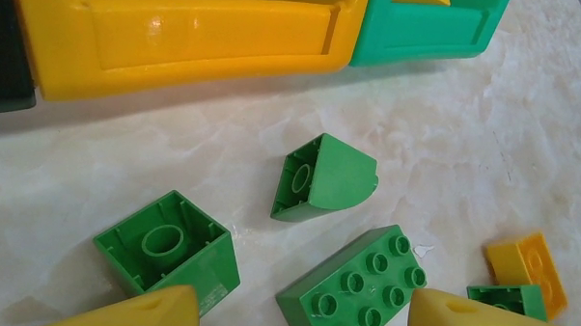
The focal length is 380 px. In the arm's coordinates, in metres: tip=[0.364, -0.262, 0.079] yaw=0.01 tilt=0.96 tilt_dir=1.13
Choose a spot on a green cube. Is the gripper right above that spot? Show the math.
Green cube: at (168, 244)
Going straight down, the gripper lands at: (215, 309)
Offset right in the image ≈ -0.024 m
Offset up in the image ≈ 0.019 m
Image right, in the arm's axes = (cos(yaw), sin(yaw)) = (cos(0.01), sin(0.01)) = (1.000, 0.010)
Image up, in the arm's axes = (-sin(yaw), cos(yaw)) = (-0.010, 1.000)
Move = offset right × image right + offset up × image up = -0.024 × (1.000, 0.010) + 0.019 × (-0.010, 1.000) = (-0.024, 0.019) m
Target = tip + move = (0.364, -0.262) + (-0.024, 0.019) = (0.340, -0.243) m
Distance to move = √((-0.024)² + 0.019²) = 0.031 m
Lined up (within 0.02 m)? 0.031 ≥ 0.02, so no
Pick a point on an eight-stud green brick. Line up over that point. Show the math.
Eight-stud green brick: at (336, 307)
Going straight down, the gripper lands at: (215, 309)
Offset right in the image ≈ 0.039 m
Offset up in the image ≈ 0.001 m
Image right, in the arm's axes = (cos(yaw), sin(yaw)) = (cos(0.01), sin(0.01)) = (1.000, 0.010)
Image up, in the arm's axes = (-sin(yaw), cos(yaw)) = (-0.010, 1.000)
Move = offset right × image right + offset up × image up = 0.039 × (1.000, 0.010) + 0.001 × (-0.010, 1.000) = (0.039, 0.001) m
Target = tip + move = (0.364, -0.262) + (0.039, 0.001) = (0.403, -0.261) m
Distance to move = √(0.039² + 0.001²) = 0.039 m
Lined up before moving (within 0.02 m)? 0.039 ≥ 0.02, so no
